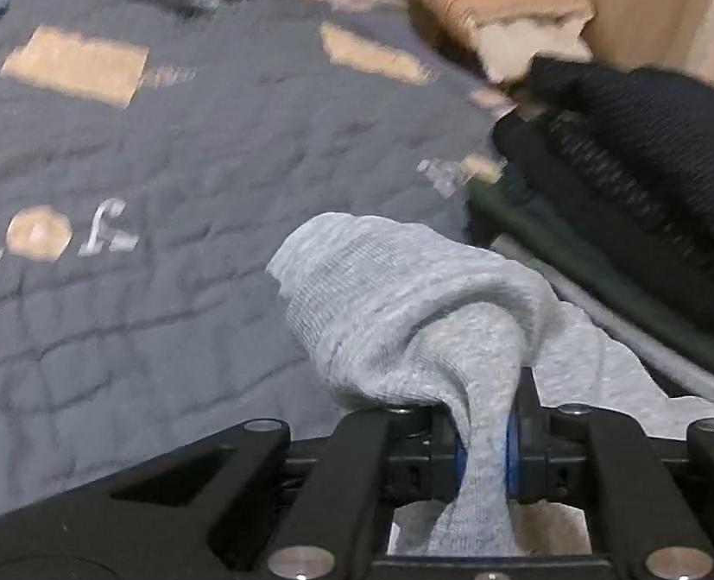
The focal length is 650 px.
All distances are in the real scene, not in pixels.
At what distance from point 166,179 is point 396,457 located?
1.865 feet

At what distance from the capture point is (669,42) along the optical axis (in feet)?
4.52

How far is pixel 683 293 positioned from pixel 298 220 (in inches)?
14.34

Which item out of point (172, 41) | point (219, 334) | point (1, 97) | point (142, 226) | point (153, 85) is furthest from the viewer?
point (172, 41)

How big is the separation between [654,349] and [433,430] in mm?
484

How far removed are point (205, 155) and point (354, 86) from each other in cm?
36.3

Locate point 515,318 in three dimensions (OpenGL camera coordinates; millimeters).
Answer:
(35, -7, -141)

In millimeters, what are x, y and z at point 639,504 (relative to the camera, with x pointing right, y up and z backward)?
(34, -28, -73)

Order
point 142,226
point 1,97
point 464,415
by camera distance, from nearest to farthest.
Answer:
point 464,415, point 142,226, point 1,97

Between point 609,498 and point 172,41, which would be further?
point 172,41

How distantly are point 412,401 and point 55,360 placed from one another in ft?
1.22

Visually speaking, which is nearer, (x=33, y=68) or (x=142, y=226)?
(x=142, y=226)

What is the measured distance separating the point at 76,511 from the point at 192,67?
889 millimetres

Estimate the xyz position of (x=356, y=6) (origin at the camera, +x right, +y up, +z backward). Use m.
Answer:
(-0.020, 0.640, -1.376)

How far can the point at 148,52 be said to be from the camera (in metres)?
0.88

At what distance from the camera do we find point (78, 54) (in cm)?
81.1

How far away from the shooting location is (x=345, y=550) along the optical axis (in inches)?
2.72

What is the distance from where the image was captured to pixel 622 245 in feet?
1.76

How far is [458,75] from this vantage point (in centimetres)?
115.7

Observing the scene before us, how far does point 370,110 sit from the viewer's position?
894 millimetres

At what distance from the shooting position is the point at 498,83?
4.738 feet

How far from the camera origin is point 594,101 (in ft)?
1.73

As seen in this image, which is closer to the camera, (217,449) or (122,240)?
(217,449)
